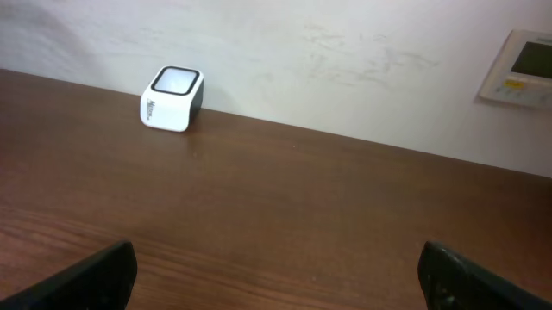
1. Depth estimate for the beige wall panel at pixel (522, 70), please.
20.9 inches.
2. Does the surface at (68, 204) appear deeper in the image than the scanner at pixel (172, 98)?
No.
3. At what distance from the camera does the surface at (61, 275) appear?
2.7 inches.
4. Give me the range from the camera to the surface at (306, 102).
23.7 inches.
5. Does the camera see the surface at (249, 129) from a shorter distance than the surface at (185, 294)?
No.
